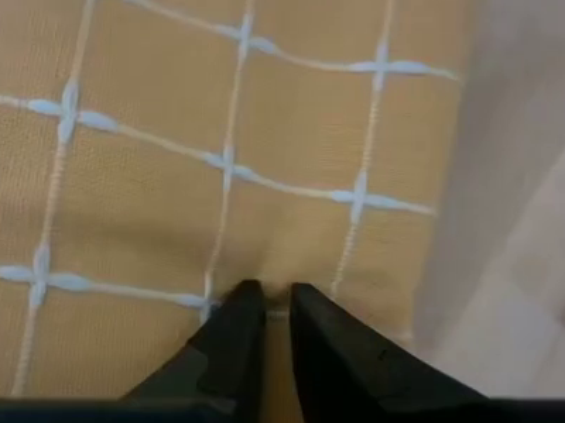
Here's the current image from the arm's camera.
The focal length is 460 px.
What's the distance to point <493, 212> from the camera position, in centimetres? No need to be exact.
Approximately 15 centimetres.
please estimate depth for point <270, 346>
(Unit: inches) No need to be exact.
It's roughly 4 inches from the lens.
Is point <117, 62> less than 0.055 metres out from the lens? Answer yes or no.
no
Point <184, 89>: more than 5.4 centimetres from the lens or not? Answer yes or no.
yes
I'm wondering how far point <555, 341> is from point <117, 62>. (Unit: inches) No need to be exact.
The distance is about 6 inches.
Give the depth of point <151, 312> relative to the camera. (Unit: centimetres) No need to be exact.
I'd say 10 centimetres.
